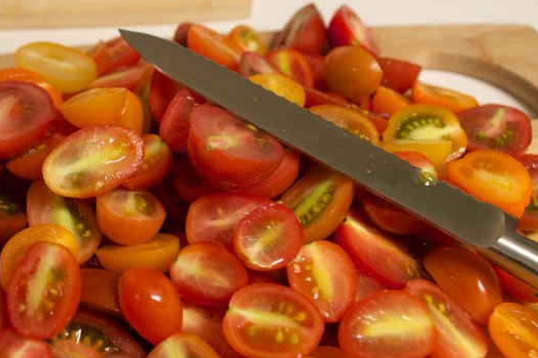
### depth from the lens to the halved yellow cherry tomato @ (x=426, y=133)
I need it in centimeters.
31.6 centimeters.

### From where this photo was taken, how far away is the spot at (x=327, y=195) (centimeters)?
28.9 centimeters.

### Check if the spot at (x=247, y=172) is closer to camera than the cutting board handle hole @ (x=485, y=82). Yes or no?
Yes.

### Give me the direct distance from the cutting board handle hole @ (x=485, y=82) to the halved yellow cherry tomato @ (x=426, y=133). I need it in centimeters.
8.6 centimeters.

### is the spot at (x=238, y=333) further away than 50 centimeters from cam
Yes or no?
No.

